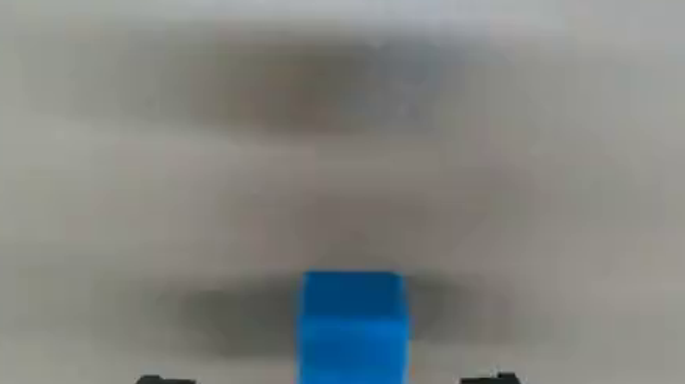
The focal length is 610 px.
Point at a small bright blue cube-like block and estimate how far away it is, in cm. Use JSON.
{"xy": [353, 311], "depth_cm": 19.1}
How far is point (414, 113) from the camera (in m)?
0.20
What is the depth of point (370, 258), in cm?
21.8
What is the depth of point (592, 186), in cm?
21.5
